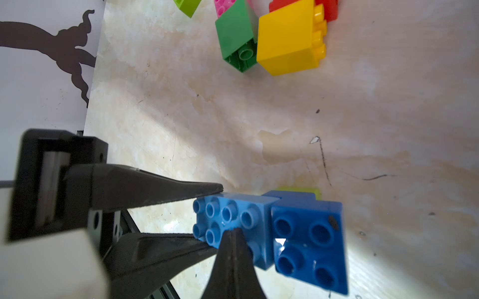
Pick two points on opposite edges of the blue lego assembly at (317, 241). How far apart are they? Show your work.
Physical size ≈ 3.1 cm
Edges: (273, 245), (343, 240)
Size in the image = √((343 - 273)² + (245 - 240)²) = 70 px
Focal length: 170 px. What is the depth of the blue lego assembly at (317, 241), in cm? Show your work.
Distance = focal length · physical size / size in the image = 170 · 3.1 / 70 = 7.5 cm
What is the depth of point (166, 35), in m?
0.258
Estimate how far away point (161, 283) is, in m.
0.093
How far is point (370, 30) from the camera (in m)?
0.114
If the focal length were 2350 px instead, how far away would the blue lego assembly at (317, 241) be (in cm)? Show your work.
Distance = focal length · physical size / size in the image = 2350 · 3.1 / 70 = 104.1 cm
